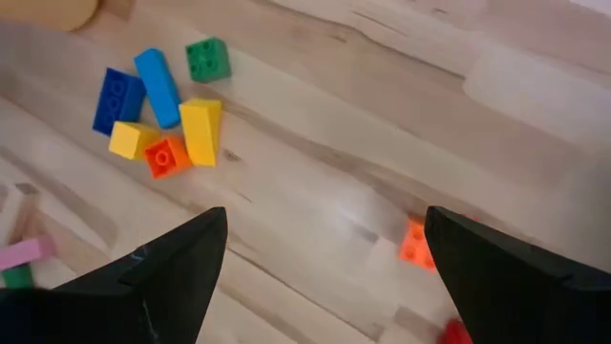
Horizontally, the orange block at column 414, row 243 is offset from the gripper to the right.
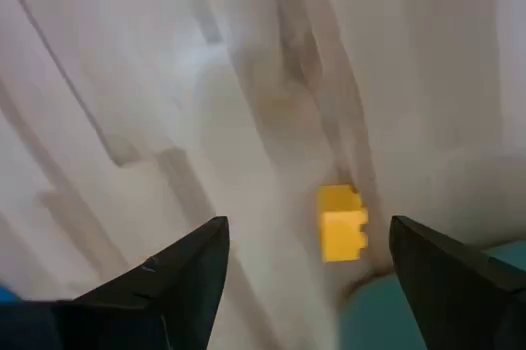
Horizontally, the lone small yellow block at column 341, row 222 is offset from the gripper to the right.
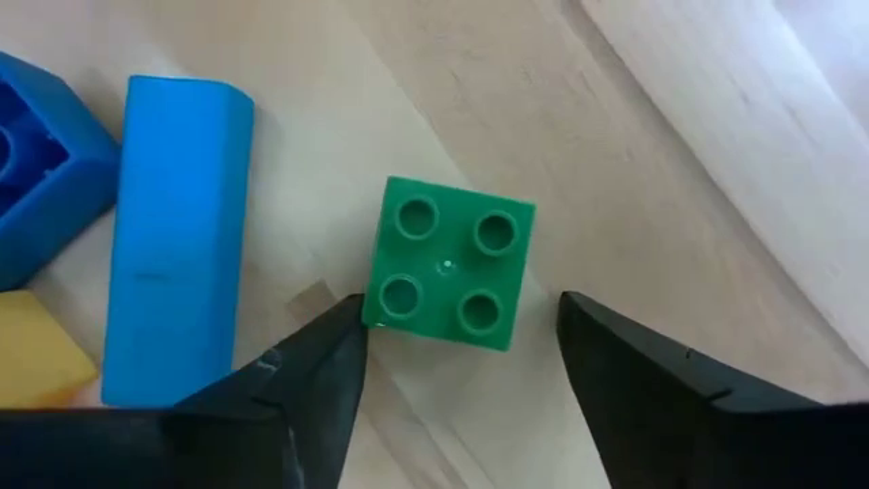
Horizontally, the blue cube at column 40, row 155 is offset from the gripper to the left.
